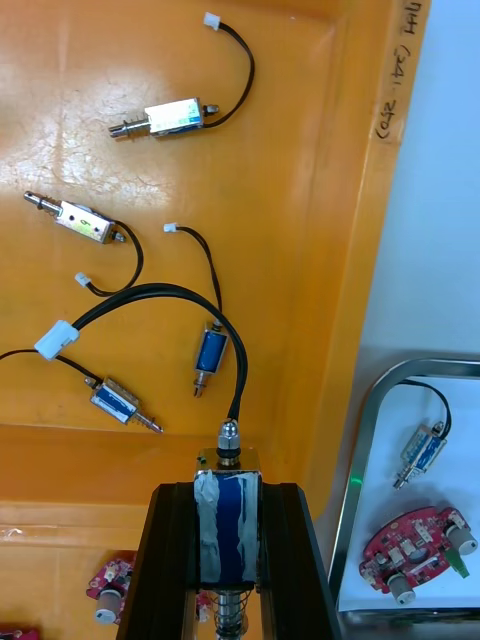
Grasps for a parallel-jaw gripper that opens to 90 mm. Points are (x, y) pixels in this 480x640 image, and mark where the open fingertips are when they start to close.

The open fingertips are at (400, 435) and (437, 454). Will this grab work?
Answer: Yes

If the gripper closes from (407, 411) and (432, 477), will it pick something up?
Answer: Yes

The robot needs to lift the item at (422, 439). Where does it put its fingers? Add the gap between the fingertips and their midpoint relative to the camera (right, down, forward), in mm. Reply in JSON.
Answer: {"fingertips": [[396, 429], [437, 465]], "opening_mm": 49, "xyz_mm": [139, 103, 291]}

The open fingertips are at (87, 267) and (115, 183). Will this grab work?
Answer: Yes

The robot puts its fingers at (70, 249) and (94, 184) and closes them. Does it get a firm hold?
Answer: Yes

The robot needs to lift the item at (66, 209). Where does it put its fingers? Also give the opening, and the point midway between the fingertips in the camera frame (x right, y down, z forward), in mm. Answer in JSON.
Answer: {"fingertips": [[65, 243], [90, 186]], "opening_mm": 37, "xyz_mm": [-90, -56, 230]}

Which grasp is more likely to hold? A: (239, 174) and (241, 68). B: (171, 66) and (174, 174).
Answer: B

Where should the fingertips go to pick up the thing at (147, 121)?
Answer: [[148, 91], [162, 158]]

